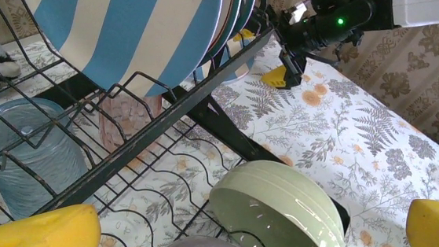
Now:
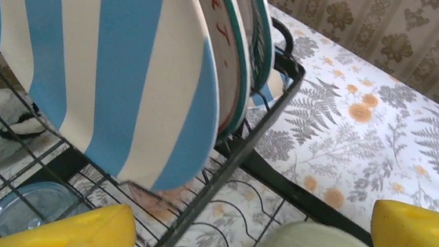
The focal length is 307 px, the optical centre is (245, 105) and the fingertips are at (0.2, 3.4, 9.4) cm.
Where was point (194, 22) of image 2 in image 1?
out of view
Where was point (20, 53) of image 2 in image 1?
out of view
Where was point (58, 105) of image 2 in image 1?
[63, 25]
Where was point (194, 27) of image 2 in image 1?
out of view
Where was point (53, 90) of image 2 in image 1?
[60, 12]
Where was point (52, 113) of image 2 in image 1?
[54, 33]
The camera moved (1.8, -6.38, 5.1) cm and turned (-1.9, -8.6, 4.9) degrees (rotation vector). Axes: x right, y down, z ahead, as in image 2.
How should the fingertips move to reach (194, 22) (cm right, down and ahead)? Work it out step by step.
In image 1: out of view, so can't triangulate
Estimated depth ≈ 11.1 cm
Right of the camera = (x - centre x) × depth / focal length = (194 - 245) × 11.1 / 307 = -1.8 cm
Down from the camera = (y - centre y) × depth / focal length = (22 - 105) × 11.1 / 307 = -3.0 cm
From the fingertips = (right, down, depth) - fingertips = (-1.8, -3.0, 11.1) - (0.2, 3.4, 9.4) = (-2.0, -6.4, 1.7) cm
Would the fingertips close on that exact spot? no
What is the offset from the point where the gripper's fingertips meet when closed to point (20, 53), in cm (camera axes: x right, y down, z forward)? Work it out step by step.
In image 1: out of view, so can't triangulate
Estimated depth ≈ 21.6 cm
Right of the camera ≈ -16.1 cm
Down from the camera ≈ -3.7 cm
From the fingertips = (right, down, depth) - fingertips = (-16.1, -3.7, 21.6) - (0.2, 3.4, 9.4) = (-16.3, -7.1, 12.2) cm
Would the fingertips close on that exact spot? no
